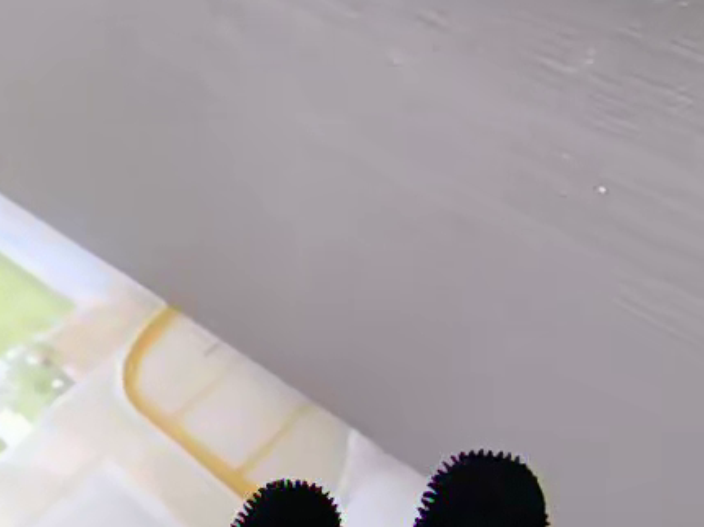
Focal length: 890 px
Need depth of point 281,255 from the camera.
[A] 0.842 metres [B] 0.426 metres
B
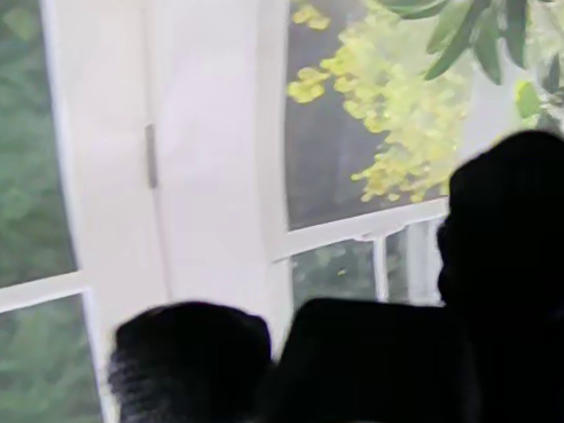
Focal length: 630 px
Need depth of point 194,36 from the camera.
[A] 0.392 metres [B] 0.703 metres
A
